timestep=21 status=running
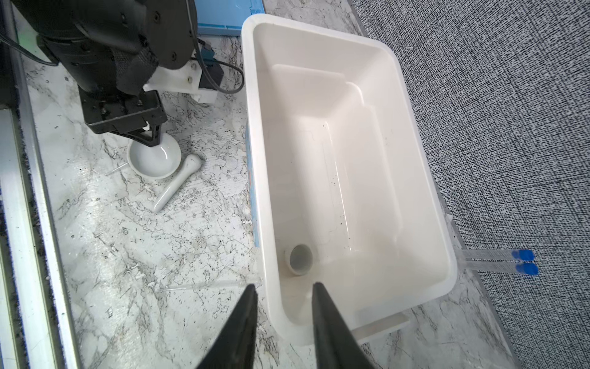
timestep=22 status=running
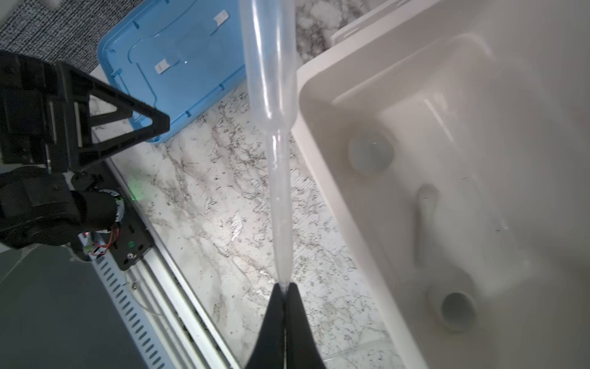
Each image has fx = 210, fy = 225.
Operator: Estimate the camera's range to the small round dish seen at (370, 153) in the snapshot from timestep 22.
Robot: approximately 0.321 metres
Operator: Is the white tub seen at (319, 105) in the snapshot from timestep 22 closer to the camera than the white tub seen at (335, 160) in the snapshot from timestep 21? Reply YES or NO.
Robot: YES
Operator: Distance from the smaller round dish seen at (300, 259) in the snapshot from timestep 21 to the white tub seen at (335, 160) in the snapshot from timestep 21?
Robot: approximately 0.211 metres
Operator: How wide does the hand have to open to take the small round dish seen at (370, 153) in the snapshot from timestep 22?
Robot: approximately 0.070 metres
